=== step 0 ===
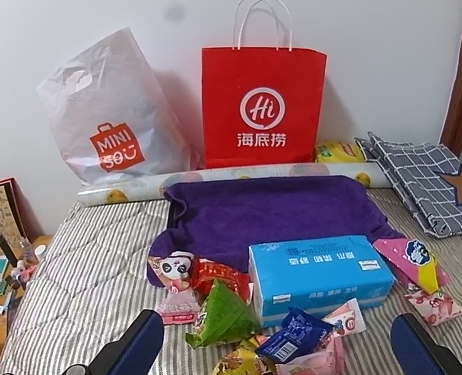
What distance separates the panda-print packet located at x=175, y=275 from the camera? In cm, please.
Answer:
29.2 centimeters
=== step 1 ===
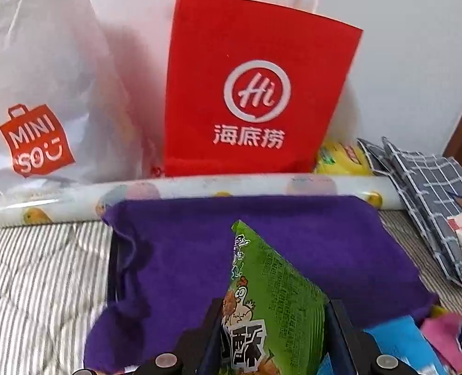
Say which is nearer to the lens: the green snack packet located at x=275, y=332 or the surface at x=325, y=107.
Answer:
the green snack packet located at x=275, y=332
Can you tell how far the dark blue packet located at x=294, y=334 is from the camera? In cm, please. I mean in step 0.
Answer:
22.9 centimeters
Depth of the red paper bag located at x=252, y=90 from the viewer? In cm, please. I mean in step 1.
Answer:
34.9 centimeters
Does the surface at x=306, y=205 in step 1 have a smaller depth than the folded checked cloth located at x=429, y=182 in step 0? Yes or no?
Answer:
yes
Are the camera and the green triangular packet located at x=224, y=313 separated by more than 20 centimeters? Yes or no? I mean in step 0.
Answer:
yes
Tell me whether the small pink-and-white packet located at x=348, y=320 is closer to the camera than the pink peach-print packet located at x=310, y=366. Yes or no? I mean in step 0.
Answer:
no
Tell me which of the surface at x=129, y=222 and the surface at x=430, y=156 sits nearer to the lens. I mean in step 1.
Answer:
the surface at x=129, y=222
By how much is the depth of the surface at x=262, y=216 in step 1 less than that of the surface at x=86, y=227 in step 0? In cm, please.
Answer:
10.8 centimeters
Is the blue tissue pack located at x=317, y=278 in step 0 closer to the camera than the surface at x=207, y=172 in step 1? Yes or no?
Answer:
yes
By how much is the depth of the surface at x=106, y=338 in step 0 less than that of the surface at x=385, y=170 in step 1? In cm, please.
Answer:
20.0 centimeters
